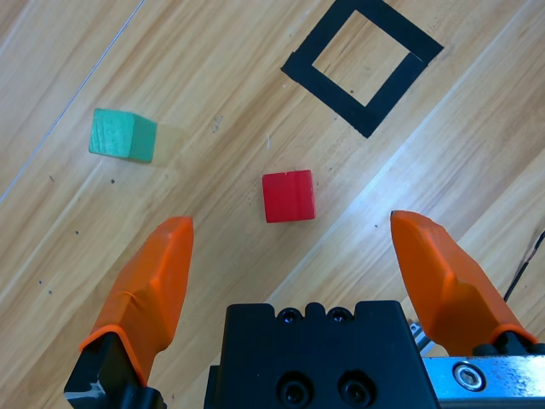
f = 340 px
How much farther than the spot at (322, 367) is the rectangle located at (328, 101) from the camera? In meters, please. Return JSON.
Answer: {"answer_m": 0.239}
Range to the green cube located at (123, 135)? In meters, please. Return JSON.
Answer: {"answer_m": 0.291}
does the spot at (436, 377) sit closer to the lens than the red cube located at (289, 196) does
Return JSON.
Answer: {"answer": true}
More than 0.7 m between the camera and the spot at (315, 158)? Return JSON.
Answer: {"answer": false}
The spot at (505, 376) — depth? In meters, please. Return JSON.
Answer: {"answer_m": 0.067}
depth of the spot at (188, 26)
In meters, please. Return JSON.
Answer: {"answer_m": 0.323}
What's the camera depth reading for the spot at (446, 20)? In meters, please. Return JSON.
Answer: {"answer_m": 0.288}
